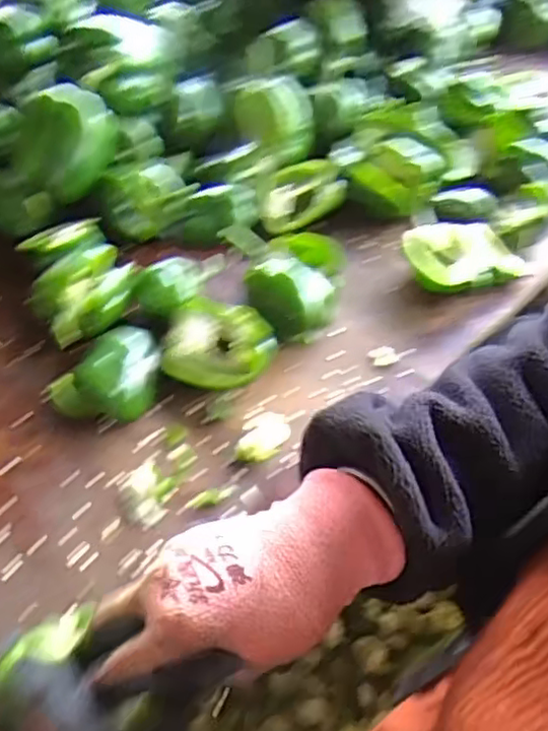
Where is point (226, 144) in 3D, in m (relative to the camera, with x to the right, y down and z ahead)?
(-0.060, -0.271, 0.854)

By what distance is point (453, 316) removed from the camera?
0.692 m

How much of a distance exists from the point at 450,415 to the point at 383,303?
1.263 feet

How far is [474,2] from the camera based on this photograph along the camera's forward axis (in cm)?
91.0

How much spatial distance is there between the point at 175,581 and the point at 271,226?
20.87 inches

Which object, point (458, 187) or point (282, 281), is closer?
point (282, 281)

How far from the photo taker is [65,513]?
0.516 m

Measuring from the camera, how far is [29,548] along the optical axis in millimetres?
494

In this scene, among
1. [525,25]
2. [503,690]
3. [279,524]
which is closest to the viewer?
[503,690]

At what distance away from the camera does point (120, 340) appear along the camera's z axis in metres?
0.601

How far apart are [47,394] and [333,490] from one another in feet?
1.131

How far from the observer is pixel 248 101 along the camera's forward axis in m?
0.777

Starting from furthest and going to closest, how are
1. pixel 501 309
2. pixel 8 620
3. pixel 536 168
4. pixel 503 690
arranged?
pixel 536 168
pixel 501 309
pixel 8 620
pixel 503 690

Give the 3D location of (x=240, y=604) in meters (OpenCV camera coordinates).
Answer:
(-0.015, 0.104, 0.283)

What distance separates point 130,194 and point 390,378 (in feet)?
1.079

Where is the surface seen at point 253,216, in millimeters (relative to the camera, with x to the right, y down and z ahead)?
(-25, -163, 760)

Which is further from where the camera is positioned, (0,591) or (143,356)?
(143,356)

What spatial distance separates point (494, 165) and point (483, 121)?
6.8 centimetres

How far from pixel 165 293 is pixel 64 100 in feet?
0.749

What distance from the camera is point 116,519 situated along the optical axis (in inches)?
20.26

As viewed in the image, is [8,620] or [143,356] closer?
[8,620]

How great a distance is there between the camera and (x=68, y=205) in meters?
0.736

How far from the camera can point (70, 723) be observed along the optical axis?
0.279 meters
